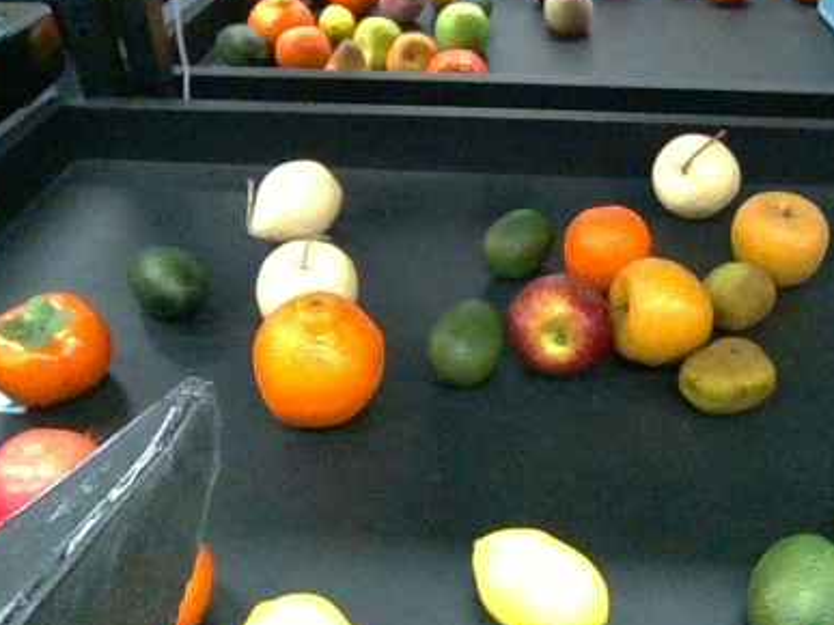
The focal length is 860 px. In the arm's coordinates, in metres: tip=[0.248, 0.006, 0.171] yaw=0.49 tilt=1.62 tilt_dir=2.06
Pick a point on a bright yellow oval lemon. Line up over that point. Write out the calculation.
Bright yellow oval lemon: pixel (537, 589)
Where the gripper would land: below the image
Offset right in the image: about 0.008 m
Offset up in the image: about 0.261 m
Image right, in the arm's axes = (cos(yaw), sin(yaw)) = (cos(0.49), sin(0.49)) = (0.882, 0.471)
Image up, in the arm's axes = (-sin(yaw), cos(yaw)) = (-0.471, 0.882)
Move = offset right * image right + offset up * image up = 0.008 * (0.882, 0.471) + 0.261 * (-0.471, 0.882) = (-0.116, 0.234) m
Goal = tip + move = (0.248, 0.006) + (-0.116, 0.234) = (0.132, 0.240) m
Length of the move = sqrt((-0.116)^2 + 0.234^2) = 0.261 m
Lined up to begin with (within 0.02 m)? 0.261 >= 0.02, so no
